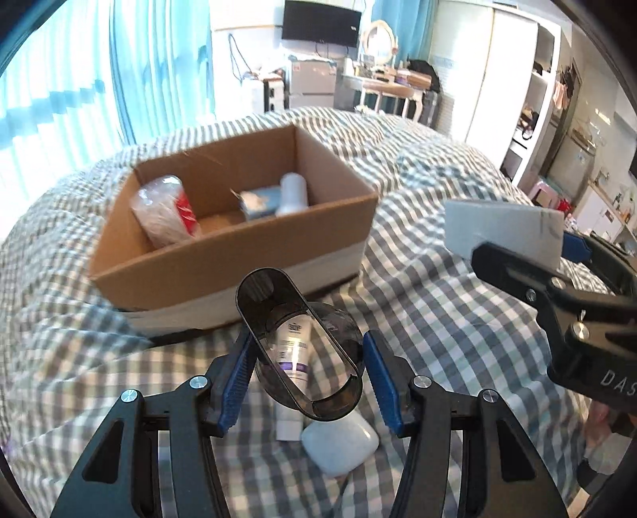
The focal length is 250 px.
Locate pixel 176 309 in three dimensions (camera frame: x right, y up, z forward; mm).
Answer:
(-97, -26, 161)

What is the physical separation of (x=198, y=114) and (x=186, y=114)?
10.8cm

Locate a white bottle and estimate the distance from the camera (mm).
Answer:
[294,193], 271 mm

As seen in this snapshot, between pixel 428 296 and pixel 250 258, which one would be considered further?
pixel 428 296

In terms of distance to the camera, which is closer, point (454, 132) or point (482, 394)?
point (482, 394)

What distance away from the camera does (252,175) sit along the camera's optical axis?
0.302 metres

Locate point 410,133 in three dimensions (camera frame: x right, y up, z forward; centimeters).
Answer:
(27.8, 38.2, 54.8)

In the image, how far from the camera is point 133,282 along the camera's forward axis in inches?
5.10

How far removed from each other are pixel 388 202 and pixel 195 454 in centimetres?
33.2

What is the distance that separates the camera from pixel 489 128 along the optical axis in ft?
5.272

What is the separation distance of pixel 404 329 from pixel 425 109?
8.926 feet

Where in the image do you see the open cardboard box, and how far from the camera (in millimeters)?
[238,254], 151 millimeters

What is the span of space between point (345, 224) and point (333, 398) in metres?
0.120

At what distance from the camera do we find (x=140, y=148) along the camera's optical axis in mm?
450

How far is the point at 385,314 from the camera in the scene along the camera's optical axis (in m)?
0.224

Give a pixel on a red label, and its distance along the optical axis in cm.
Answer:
(185, 212), 23.1 cm

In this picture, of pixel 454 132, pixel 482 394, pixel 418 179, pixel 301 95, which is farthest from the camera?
pixel 454 132

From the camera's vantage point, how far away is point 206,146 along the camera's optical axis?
0.248 meters

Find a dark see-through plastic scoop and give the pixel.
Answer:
(296, 343)

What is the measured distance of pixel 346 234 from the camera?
182mm

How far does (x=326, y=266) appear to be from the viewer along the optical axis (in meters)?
0.201

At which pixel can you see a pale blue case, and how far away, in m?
[340, 441], 0.144 m

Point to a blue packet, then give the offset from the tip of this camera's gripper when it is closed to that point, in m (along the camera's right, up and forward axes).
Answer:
(259, 201), offset (-0.062, 0.127, 0.168)
